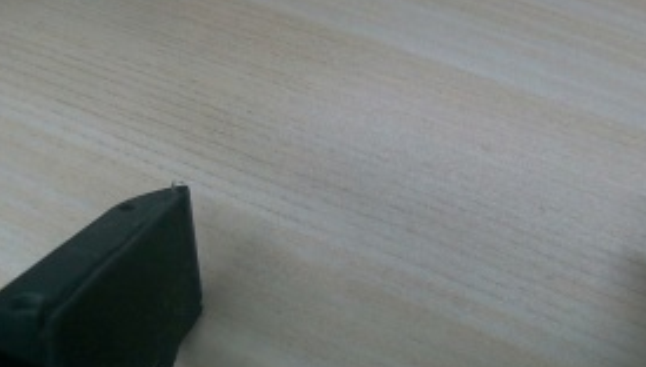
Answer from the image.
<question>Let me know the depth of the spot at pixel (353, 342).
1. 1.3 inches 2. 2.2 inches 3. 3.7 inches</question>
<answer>3</answer>
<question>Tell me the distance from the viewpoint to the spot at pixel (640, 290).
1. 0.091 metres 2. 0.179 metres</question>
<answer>1</answer>
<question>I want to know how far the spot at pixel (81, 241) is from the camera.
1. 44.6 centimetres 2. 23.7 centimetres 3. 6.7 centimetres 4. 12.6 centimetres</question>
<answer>3</answer>
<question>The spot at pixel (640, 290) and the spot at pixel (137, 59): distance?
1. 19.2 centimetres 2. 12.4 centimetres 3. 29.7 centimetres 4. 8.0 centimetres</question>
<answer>2</answer>
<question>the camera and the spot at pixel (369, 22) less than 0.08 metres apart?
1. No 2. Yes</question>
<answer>1</answer>
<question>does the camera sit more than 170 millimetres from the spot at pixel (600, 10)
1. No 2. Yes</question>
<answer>1</answer>
